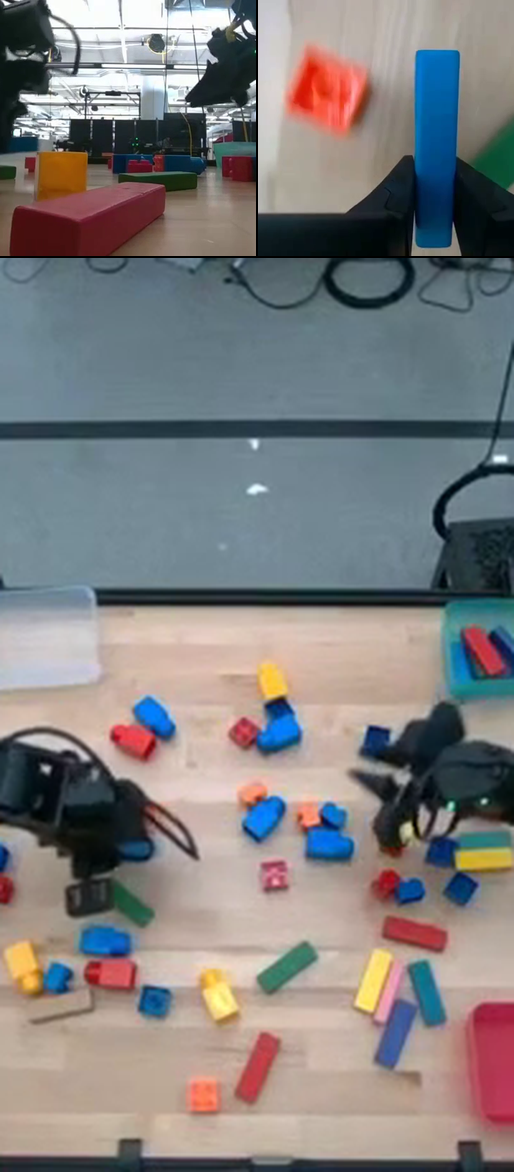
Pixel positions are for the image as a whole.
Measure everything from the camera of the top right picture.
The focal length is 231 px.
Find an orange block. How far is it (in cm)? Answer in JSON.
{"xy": [328, 90], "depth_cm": 11.3}
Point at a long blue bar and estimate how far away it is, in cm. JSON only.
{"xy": [436, 128], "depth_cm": 8.1}
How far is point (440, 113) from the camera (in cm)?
8.0
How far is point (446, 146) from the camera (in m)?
0.082
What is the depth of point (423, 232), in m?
0.089
